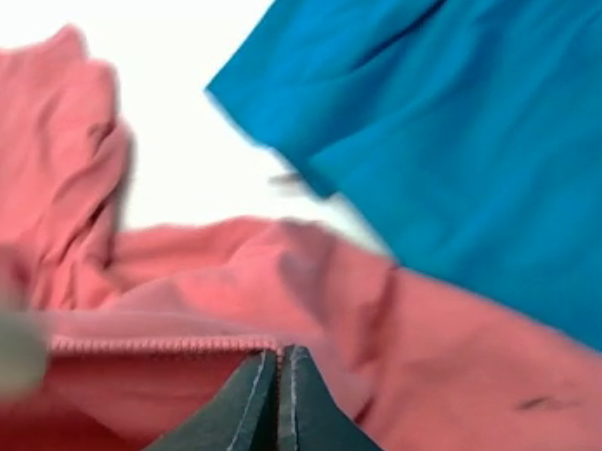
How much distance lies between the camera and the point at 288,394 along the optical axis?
11.3cm

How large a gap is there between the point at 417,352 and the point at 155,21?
1.155ft

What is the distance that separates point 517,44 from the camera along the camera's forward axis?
0.351m

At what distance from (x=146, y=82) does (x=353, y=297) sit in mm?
265

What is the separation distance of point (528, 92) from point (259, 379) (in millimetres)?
261

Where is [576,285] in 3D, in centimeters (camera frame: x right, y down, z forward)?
(11.6, 2.5, 28.3)

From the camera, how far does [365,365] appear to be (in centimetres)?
28.3

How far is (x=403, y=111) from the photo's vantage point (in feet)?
1.140

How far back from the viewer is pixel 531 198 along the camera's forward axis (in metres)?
0.306

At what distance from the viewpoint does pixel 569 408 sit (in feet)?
0.800

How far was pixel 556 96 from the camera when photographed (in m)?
0.327

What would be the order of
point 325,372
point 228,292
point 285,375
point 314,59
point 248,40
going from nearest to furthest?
point 285,375 < point 325,372 < point 228,292 < point 314,59 < point 248,40

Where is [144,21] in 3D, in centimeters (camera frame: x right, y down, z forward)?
(-11.7, -15.2, 52.4)

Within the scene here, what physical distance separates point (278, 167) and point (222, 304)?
4.23 inches

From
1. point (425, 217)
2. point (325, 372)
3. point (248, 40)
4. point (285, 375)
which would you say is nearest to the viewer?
point (285, 375)

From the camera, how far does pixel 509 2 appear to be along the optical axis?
36.5 centimetres

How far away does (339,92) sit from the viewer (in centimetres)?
37.3

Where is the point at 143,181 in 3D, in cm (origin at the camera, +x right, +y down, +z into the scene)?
(-10.2, -2.8, 44.5)

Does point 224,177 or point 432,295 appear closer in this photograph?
point 432,295

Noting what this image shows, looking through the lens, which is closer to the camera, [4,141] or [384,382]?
[384,382]

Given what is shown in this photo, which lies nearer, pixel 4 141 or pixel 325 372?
pixel 325 372

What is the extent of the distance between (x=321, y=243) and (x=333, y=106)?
86 mm

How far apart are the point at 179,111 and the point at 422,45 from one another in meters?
0.169
